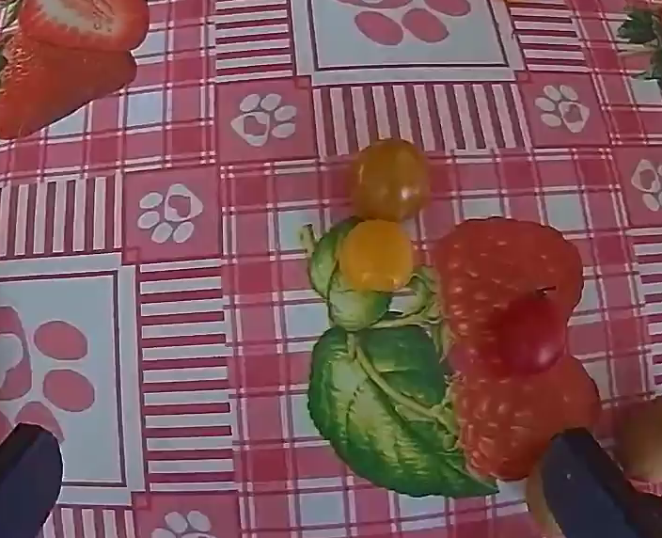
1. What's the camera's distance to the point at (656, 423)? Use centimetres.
14.0 centimetres
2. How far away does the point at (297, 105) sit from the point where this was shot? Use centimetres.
17.5 centimetres
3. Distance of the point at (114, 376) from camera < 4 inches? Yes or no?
No
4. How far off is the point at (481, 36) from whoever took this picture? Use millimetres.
184 millimetres
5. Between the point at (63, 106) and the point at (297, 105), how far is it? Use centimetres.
7.8 centimetres
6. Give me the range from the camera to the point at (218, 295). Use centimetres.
16.1 centimetres
